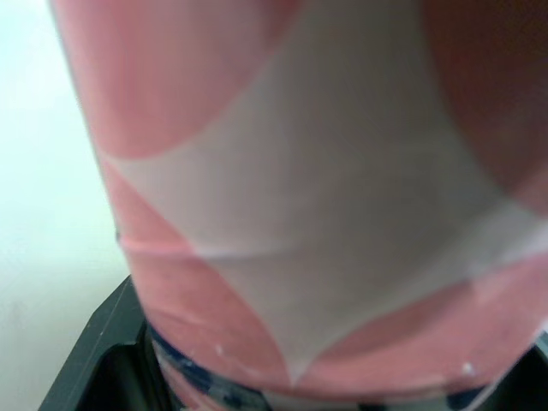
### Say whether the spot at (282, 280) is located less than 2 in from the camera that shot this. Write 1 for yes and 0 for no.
0

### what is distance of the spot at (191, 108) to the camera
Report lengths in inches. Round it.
about 4 in

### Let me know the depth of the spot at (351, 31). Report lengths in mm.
about 86 mm

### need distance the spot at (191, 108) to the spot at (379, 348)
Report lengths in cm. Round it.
about 8 cm

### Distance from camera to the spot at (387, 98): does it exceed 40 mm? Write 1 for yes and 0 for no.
1

